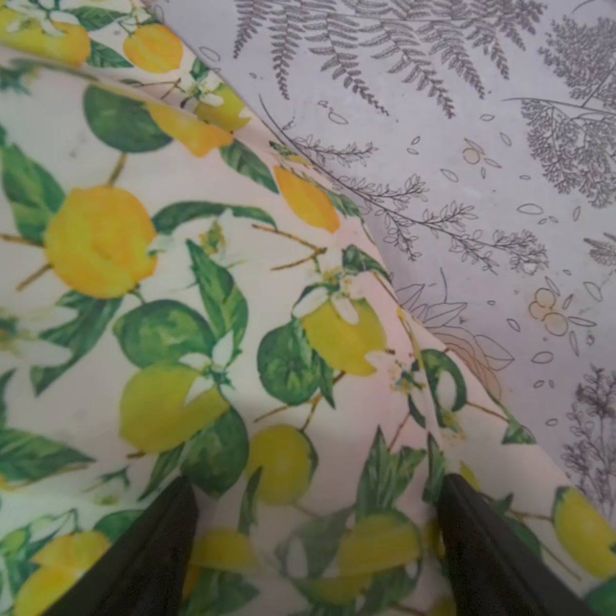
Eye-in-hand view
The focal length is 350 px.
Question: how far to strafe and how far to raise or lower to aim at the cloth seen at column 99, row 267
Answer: 5.4 cm to the left, then 5.7 cm up

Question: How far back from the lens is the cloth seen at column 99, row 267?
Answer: 8.4 cm

